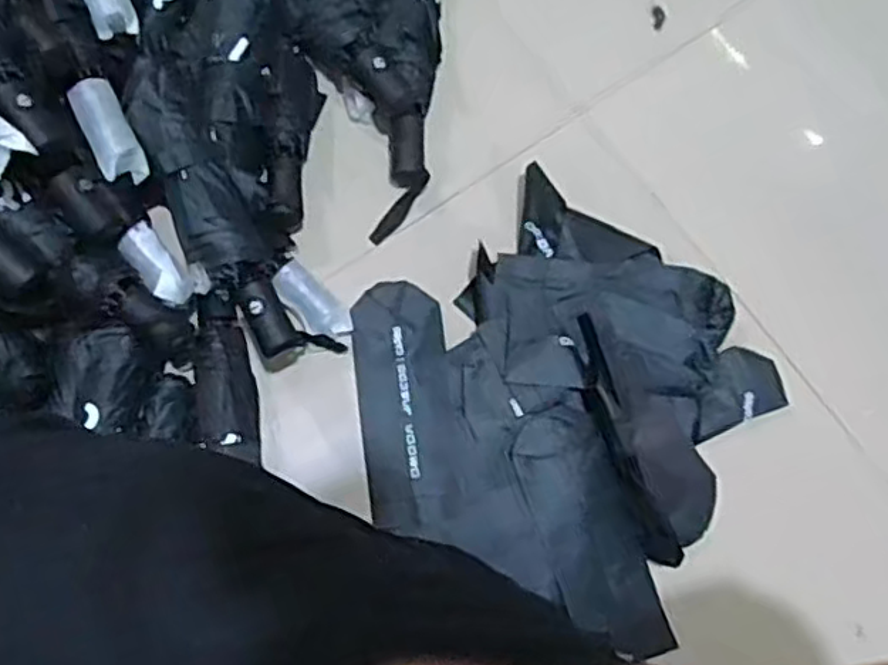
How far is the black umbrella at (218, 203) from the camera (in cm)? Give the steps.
Endpoints: (135, 58), (342, 352)
True span ~ 29.7 cm
Apparent span = sqrt((342 - 135)**2 + (352 - 58)**2) = 360 px
Focal length ~ 840 px
Distance from the camera = focal length * true span / apparent span = 840 * 29.7 / 360 = 69.3 cm
